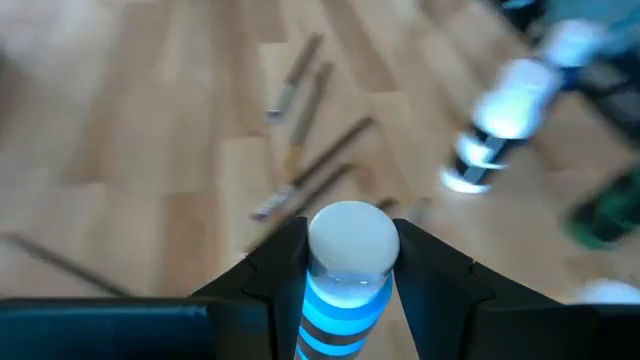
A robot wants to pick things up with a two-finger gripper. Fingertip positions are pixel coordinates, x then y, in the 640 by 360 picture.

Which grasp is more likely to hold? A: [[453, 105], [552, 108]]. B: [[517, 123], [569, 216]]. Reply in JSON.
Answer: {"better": "A", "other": "finger_hits_object"}

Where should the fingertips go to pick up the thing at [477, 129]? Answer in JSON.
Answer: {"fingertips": [[466, 95], [552, 136]]}

